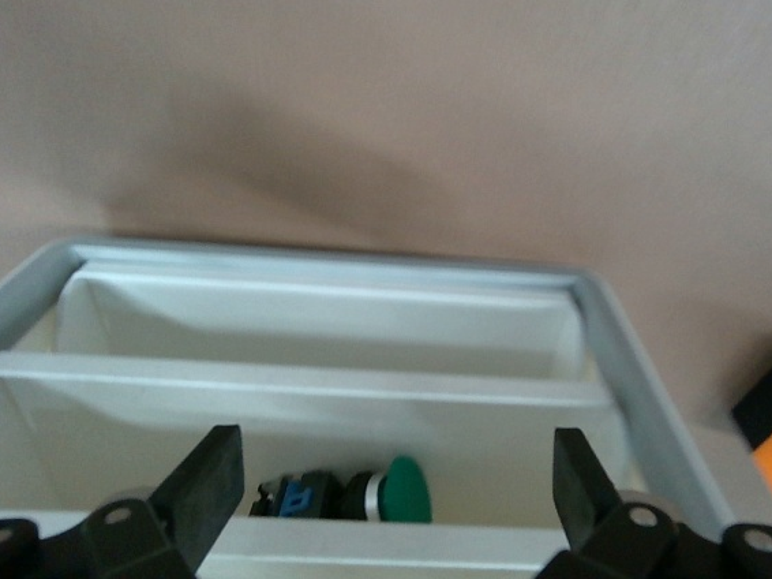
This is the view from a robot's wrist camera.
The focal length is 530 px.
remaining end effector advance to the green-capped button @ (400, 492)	0.06 metres
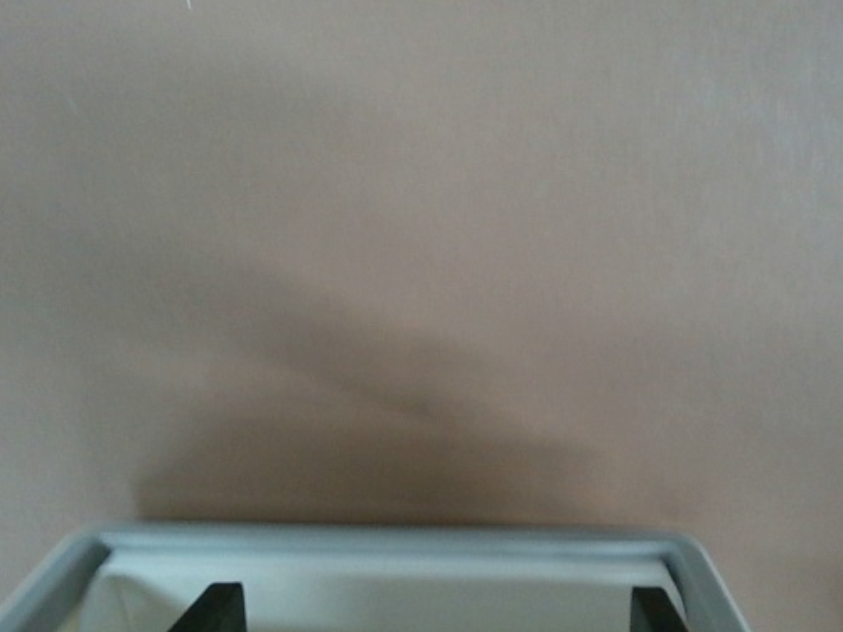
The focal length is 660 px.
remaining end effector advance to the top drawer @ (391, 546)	0.12 metres
